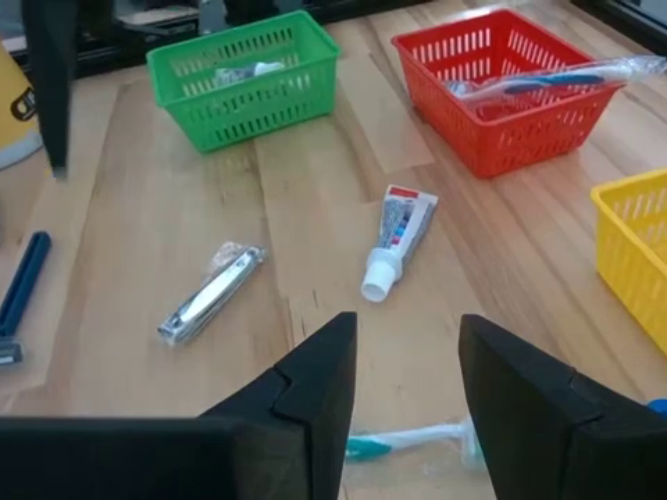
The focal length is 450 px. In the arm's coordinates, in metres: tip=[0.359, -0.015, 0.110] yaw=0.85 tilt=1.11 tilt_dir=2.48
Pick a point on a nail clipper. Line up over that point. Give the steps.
Nail clipper: pixel (213, 295)
Going straight down, the gripper lands at: (429, 483)
Offset right in the picture ≈ -0.121 m
Offset up in the picture ≈ 0.104 m
Picture right, in the arm's axes = (cos(yaw), sin(yaw)) = (cos(0.85), sin(0.85)) = (0.660, 0.751)
Picture up, in the arm's axes = (-sin(yaw), cos(yaw)) = (-0.751, 0.660)
Move = offset right · picture right + offset up · picture up = -0.121 · (0.660, 0.751) + 0.104 · (-0.751, 0.660) = (-0.158, -0.022) m
Goal = tip + move = (0.359, -0.015) + (-0.158, -0.022) = (0.201, -0.037) m
Length of the move = √((-0.158)² + (-0.022)²) = 0.160 m
Lined up before the move (within 0.02 m)? 0.160 ≥ 0.02, so no
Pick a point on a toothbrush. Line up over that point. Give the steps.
Toothbrush: pixel (406, 443)
Going straight down, the gripper lands at: (429, 483)
Offset right in the picture ≈ -0.010 m
Offset up in the picture ≈ 0.016 m
Picture right, in the arm's axes = (cos(yaw), sin(yaw)) = (cos(0.85), sin(0.85)) = (0.660, 0.751)
Picture up, in the arm's axes = (-sin(yaw), cos(yaw)) = (-0.751, 0.660)
Move = offset right · picture right + offset up · picture up = -0.010 · (0.660, 0.751) + 0.016 · (-0.751, 0.660) = (-0.019, 0.003) m
Goal = tip + move = (0.359, -0.015) + (-0.019, 0.003) = (0.340, -0.012) m
Length of the move = √((-0.019)² + 0.003²) = 0.019 m
Lined up before the move (within 0.02 m)? 0.019 < 0.02, so yes
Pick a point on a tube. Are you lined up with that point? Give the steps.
Tube: pixel (392, 240)
Going straight down, the gripper lands at: (429, 483)
Offset right in the picture ≈ -0.011 m
Offset up in the picture ≈ 0.130 m
Picture right, in the arm's axes = (cos(yaw), sin(yaw)) = (cos(0.85), sin(0.85)) = (0.660, 0.751)
Picture up, in the arm's axes = (-sin(yaw), cos(yaw)) = (-0.751, 0.660)
Move = offset right · picture right + offset up · picture up = -0.011 · (0.660, 0.751) + 0.130 · (-0.751, 0.660) = (-0.105, 0.078) m
Goal = tip + move = (0.359, -0.015) + (-0.105, 0.078) = (0.254, 0.063) m
Length of the move = √((-0.105)² + 0.078²) = 0.131 m
Lined up (within 0.02 m)? 0.131 ≥ 0.02, so no
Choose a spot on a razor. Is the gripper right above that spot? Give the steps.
Razor: pixel (10, 297)
Going straight down, the gripper lands at: (429, 483)
Offset right in the picture ≈ -0.259 m
Offset up in the picture ≈ 0.113 m
Picture right, in the arm's axes = (cos(yaw), sin(yaw)) = (cos(0.85), sin(0.85)) = (0.660, 0.751)
Picture up, in the arm's axes = (-sin(yaw), cos(yaw)) = (-0.751, 0.660)
Move = offset right · picture right + offset up · picture up = -0.259 · (0.660, 0.751) + 0.113 · (-0.751, 0.660) = (-0.256, -0.120) m
Goal = tip + move = (0.359, -0.015) + (-0.256, -0.120) = (0.103, -0.135) m
Length of the move = √((-0.256)² + (-0.120)²) = 0.283 m
Lined up (within 0.02 m)? 0.283 ≥ 0.02, so no
